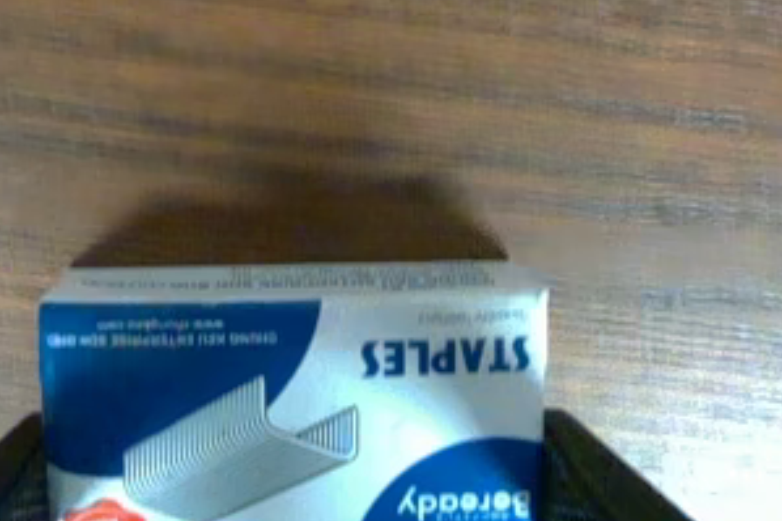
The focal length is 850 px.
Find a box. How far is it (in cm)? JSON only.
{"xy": [296, 404], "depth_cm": 8.3}
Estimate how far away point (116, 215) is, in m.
0.097
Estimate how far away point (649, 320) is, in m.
0.102
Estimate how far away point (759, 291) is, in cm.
10.2
